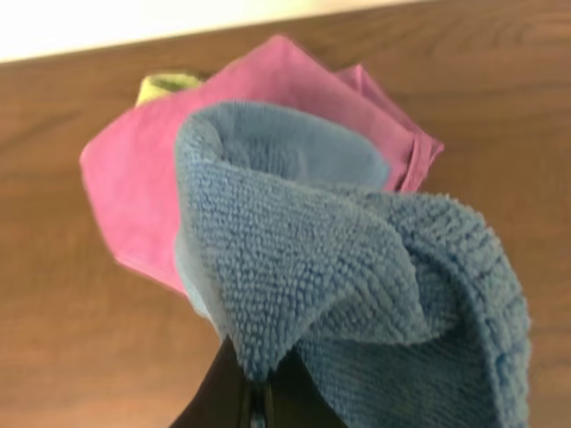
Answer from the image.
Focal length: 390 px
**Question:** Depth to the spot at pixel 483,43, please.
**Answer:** It's about 36.3cm away.

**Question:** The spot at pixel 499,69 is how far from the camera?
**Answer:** Maybe 35.7cm.

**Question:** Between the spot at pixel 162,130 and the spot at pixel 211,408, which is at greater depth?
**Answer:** Probably the spot at pixel 162,130.

